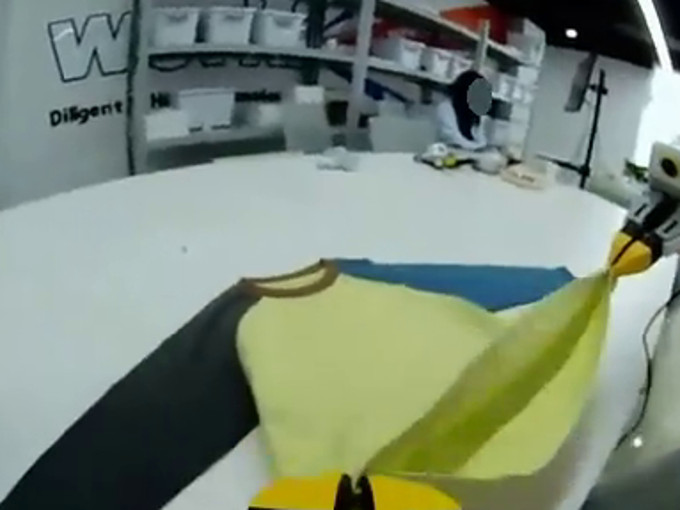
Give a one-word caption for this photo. Folding
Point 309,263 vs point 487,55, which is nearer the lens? point 309,263
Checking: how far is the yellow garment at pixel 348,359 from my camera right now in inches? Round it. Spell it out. fourteen inches
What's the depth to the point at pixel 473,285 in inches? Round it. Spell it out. twenty-one inches
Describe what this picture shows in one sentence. Two yellow-tipped grippers handle a yellow shirt with one dark sleeve and one blue sleeve on a white table, with storage shelves and a person in the background.
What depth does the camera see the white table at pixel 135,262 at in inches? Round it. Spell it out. twenty inches
